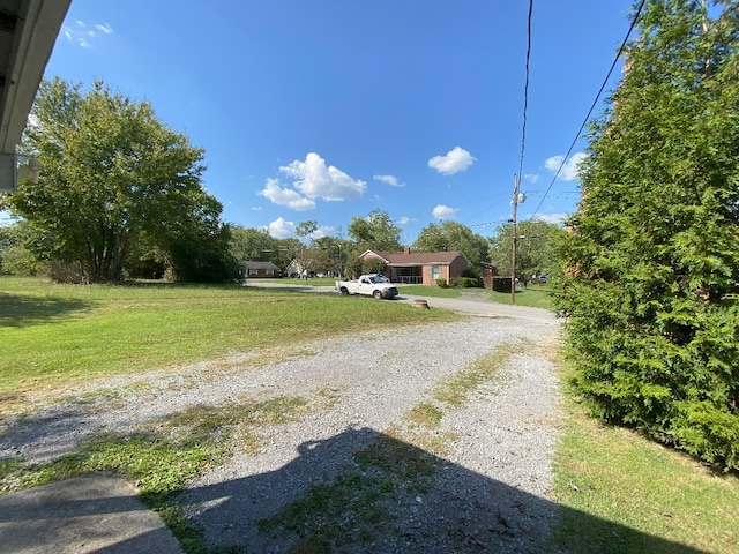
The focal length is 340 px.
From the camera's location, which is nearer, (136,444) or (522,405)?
(136,444)

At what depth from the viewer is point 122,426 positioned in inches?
141

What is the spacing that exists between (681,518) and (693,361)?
1300 mm

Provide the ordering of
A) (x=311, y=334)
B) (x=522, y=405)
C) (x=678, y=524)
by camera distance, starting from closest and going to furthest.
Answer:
(x=678, y=524) → (x=522, y=405) → (x=311, y=334)

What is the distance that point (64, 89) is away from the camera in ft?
79.9

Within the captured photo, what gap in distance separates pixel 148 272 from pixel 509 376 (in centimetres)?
3722

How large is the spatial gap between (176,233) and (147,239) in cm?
362

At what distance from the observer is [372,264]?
38031mm

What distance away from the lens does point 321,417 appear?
396 centimetres

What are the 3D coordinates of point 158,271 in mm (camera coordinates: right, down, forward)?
(-20909, -516, 33906)

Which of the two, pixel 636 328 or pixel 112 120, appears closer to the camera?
pixel 636 328

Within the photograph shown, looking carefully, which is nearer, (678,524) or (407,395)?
(678,524)

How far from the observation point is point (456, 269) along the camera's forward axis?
122 feet

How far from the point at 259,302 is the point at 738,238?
45.8 ft

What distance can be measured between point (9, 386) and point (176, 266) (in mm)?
24354

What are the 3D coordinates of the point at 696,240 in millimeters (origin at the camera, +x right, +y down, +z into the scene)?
(2864, -318, 2990)

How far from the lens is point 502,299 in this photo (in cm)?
2323

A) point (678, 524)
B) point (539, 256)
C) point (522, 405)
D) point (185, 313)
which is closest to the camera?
point (678, 524)

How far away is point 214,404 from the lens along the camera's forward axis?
423 cm

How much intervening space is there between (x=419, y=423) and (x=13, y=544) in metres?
3.27

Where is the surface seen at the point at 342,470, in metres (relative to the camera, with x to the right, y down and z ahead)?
(-0.23, 1.65, 2.91)

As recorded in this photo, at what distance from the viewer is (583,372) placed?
155 inches

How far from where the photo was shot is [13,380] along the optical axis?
485 cm
